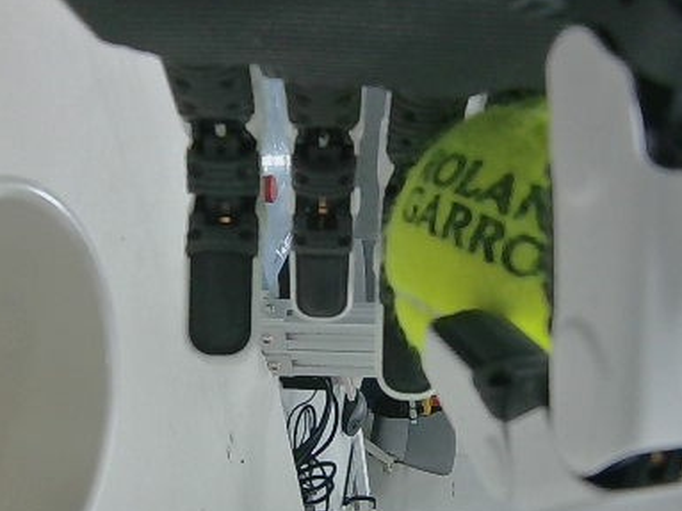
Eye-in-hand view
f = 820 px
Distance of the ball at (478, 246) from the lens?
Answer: 12.1 cm
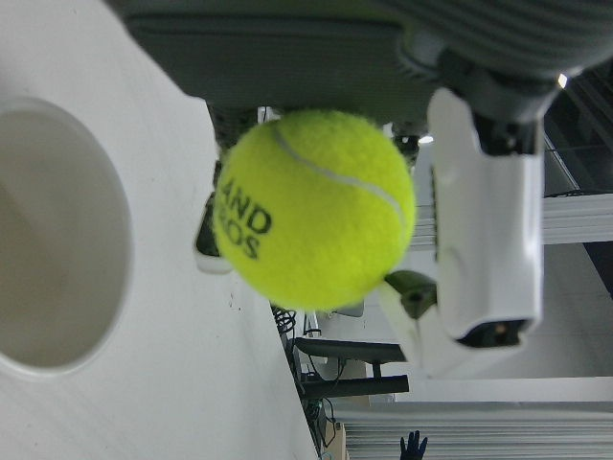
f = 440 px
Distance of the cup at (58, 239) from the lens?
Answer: 19.9 cm
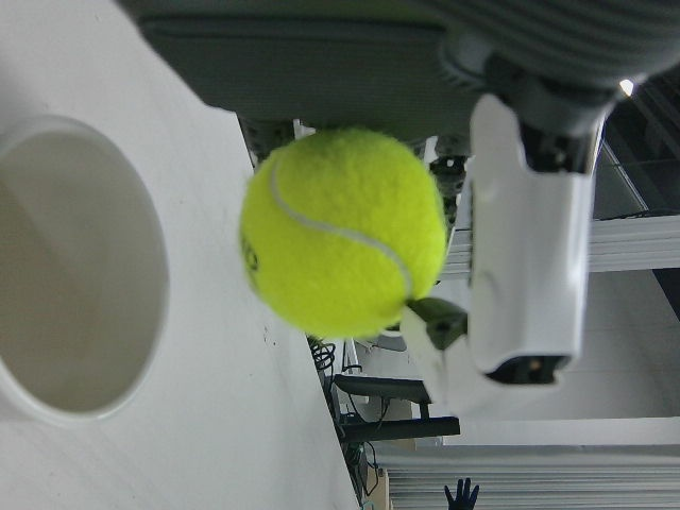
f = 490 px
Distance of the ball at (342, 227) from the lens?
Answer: 10.3 cm
